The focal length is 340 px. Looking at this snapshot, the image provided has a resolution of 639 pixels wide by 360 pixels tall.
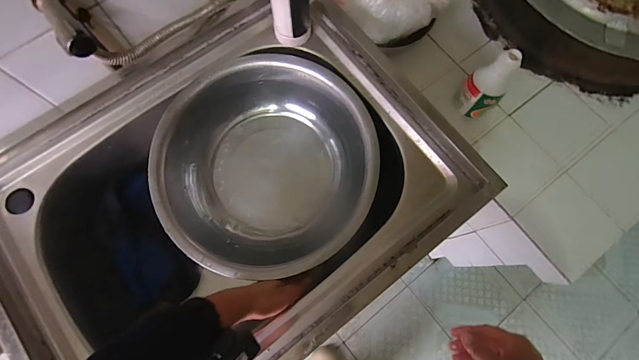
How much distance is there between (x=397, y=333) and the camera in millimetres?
1214

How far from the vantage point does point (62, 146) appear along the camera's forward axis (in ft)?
1.72

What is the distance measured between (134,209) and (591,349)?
1.59 meters

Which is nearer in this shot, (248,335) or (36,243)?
(248,335)

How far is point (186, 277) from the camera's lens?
595 millimetres

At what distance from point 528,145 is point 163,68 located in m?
0.71

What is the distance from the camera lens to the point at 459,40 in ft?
2.58

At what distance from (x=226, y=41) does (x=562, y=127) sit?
0.70m

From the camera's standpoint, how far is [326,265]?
1.623 feet

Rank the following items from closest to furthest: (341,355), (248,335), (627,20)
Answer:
(248,335)
(627,20)
(341,355)

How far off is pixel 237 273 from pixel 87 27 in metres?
0.40

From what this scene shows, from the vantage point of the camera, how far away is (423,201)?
508mm

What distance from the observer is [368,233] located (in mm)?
499

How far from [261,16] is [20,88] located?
379 mm

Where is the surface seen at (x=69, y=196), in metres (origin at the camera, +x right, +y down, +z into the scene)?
(-0.392, 0.027, 0.533)

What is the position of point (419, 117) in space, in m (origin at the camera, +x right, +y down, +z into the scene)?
(0.160, -0.100, 0.543)

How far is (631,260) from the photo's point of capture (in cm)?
132.4

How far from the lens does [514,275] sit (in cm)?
131.9

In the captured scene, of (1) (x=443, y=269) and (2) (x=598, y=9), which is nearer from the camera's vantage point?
(2) (x=598, y=9)

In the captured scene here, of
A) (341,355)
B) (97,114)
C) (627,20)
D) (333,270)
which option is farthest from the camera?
(341,355)

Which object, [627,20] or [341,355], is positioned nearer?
[627,20]

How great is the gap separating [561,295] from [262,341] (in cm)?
132.3

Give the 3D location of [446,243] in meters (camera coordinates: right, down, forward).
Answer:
(0.390, 0.196, 1.046)
